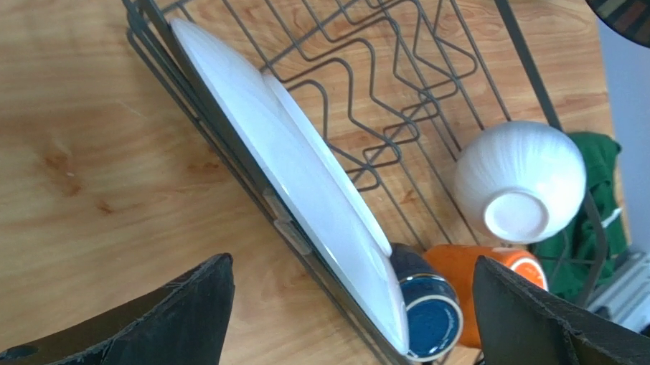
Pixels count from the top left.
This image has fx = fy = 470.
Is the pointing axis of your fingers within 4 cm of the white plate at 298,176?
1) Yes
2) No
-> 1)
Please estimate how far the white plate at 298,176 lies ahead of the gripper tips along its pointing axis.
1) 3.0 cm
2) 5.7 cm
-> 1)
